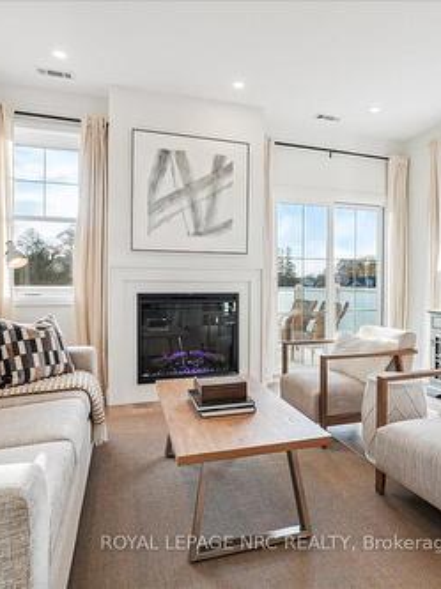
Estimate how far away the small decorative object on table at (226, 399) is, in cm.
214.8
